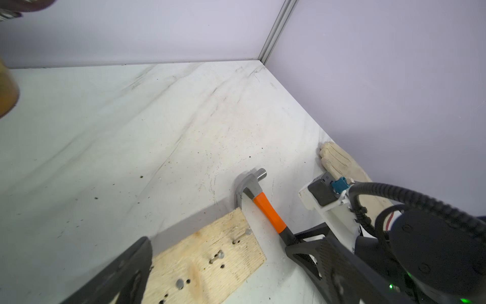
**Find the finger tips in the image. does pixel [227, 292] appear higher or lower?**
lower

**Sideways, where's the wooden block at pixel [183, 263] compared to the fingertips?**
left by 67mm

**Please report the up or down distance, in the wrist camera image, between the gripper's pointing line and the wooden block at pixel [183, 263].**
down by 117mm

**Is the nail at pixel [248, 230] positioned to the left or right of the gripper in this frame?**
right

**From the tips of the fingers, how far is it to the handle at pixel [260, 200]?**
235mm

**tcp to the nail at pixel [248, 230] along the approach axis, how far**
117mm

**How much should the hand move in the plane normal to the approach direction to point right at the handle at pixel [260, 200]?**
right by 41mm, then down by 137mm

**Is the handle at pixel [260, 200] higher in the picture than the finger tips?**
yes

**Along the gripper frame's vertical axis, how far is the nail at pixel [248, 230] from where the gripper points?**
down by 131mm

